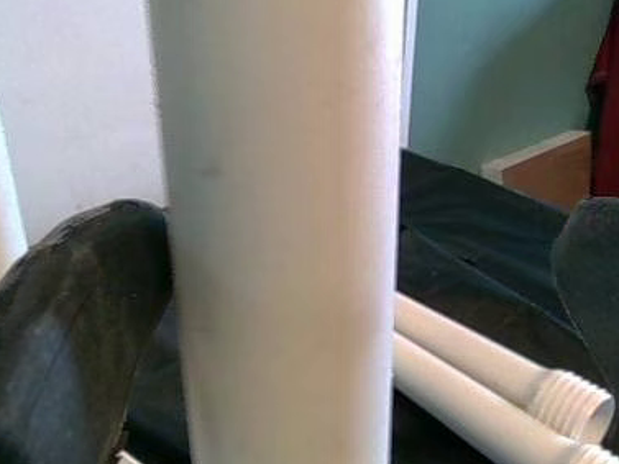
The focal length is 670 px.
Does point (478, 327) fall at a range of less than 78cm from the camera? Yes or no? yes
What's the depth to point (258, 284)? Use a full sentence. Seen from the camera, point (258, 284) lies at a depth of 8.3cm.
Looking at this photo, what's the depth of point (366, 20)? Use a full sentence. From the lens, point (366, 20) is about 7.4cm away.
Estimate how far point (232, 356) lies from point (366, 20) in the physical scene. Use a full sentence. Point (232, 356) lies at a distance from point (366, 20) of about 4.6cm.
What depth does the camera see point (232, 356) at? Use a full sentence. The range from the camera to point (232, 356) is 8.9cm.
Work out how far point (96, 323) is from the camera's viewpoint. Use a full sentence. By my estimate, point (96, 323) is 7.1cm from the camera.
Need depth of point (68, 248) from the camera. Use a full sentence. The camera is separated from point (68, 248) by 7.3cm.
